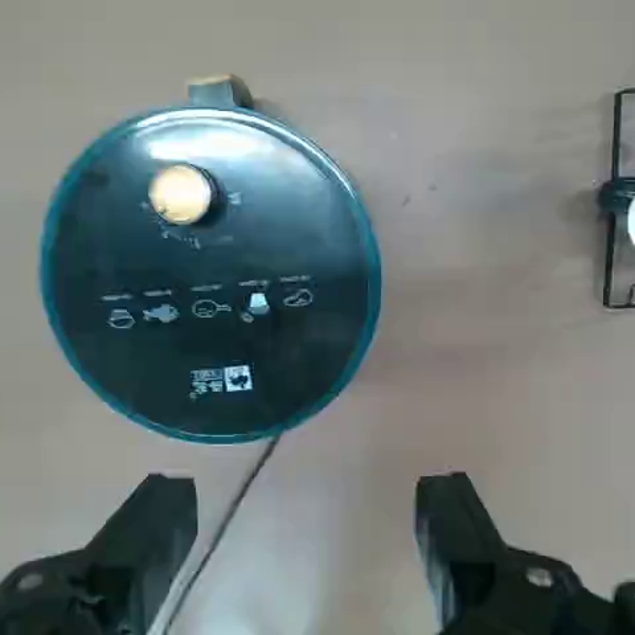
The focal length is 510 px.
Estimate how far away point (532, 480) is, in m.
0.622
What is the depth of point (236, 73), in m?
0.520
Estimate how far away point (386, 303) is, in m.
0.574
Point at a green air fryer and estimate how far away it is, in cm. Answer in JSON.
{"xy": [209, 270], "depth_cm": 30.7}
